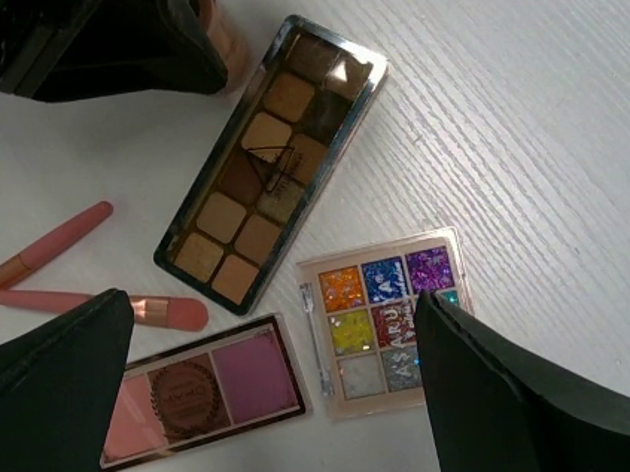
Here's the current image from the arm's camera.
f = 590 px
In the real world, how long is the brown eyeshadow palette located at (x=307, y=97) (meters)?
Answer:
I make the brown eyeshadow palette located at (x=307, y=97) about 0.130 meters.
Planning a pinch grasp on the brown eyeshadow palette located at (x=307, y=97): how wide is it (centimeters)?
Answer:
Somewhere near 5.1 centimeters.
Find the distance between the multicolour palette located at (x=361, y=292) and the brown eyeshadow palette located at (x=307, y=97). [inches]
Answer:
3.5 inches or so.
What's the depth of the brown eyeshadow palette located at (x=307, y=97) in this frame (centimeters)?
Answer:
Approximately 26.2 centimeters.
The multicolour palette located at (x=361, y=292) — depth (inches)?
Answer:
Approximately 10.0 inches.
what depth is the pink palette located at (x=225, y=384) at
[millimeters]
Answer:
The camera is 261 millimeters from the pink palette located at (x=225, y=384).
